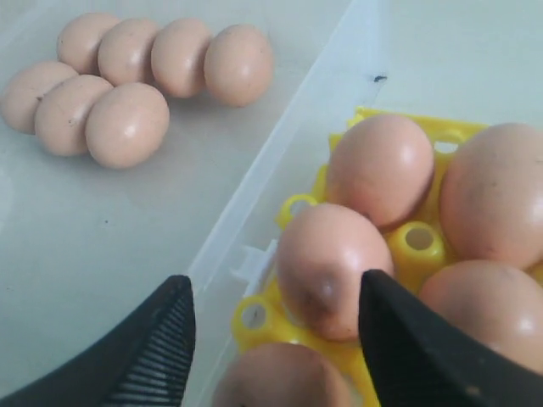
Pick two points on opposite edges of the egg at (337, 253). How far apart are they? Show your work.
True span ~ 4.3 cm
Edge pixels: (299, 322), (359, 215)
Span in pixels = sqrt((359 - 299)**2 + (322 - 215)**2) = 123 px
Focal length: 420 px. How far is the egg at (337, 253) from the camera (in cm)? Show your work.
Distance = focal length * true span / span in pixels = 420 * 4.3 / 123 = 14.7 cm
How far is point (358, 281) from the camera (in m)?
0.107
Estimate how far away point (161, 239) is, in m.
0.238
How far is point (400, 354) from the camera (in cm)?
7.6
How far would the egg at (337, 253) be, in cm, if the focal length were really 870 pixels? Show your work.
Distance = focal length * true span / span in pixels = 870 * 4.3 / 123 = 30.4 cm
